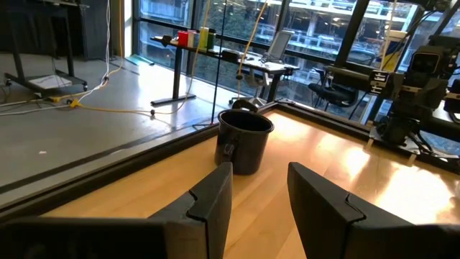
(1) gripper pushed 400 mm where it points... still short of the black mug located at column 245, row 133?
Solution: No.
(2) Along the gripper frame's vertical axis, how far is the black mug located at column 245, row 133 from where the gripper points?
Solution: 76 mm down.
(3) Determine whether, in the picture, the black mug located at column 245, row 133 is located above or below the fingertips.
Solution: Above.
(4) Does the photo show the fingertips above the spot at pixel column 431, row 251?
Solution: Yes.
